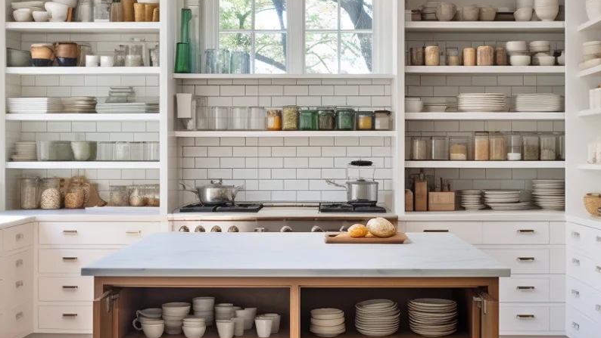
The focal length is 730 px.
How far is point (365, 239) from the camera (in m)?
3.436
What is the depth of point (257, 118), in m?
5.609
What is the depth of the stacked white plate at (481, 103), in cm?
547.7
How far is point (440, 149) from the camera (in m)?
5.527
